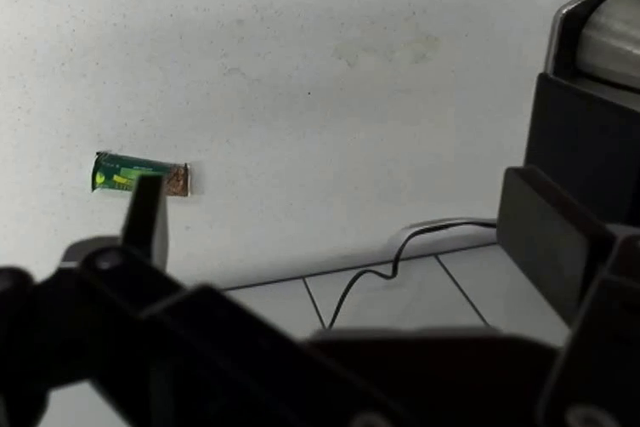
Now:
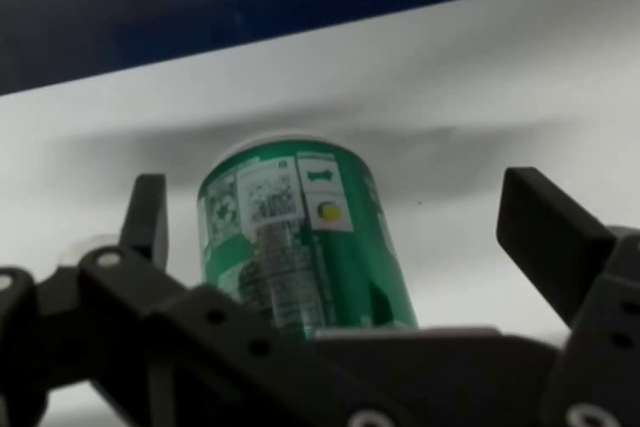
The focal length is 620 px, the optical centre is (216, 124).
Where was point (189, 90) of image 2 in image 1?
out of view
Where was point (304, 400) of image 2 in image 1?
on the gripper
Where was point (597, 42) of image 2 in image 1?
out of view
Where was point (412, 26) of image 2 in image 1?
out of view
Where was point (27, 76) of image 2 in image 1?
out of view
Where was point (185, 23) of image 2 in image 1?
out of view
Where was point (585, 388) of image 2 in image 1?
on the gripper
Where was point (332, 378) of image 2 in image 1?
on the gripper
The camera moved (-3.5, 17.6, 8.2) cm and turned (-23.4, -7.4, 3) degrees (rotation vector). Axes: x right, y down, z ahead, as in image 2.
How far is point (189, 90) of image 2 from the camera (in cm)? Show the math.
Match in image 1: out of view, so can't triangulate
Depth by eye: about 16.8 cm
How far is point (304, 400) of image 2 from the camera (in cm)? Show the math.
Match in image 1: it moves with the camera, so can't triangulate
Depth by eye: about 7.3 cm
